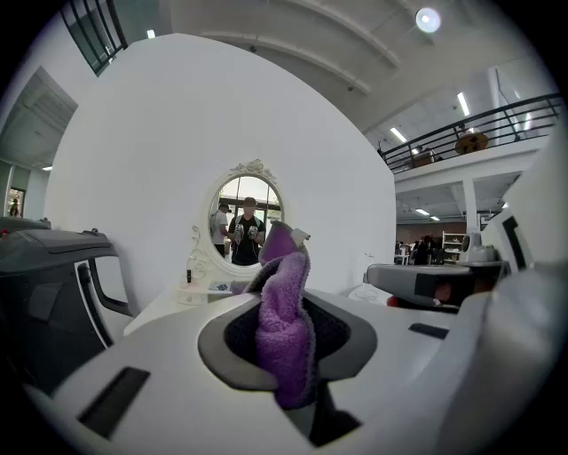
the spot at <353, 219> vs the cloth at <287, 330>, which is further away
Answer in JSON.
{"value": "spot at <353, 219>"}
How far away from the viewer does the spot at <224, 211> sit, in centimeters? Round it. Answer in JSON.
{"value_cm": 75}
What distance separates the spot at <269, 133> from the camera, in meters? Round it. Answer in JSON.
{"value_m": 0.82}
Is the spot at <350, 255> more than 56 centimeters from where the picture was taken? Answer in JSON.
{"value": true}
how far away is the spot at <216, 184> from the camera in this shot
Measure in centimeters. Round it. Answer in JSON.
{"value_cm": 70}
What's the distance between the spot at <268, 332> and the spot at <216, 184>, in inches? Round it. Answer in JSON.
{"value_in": 31}
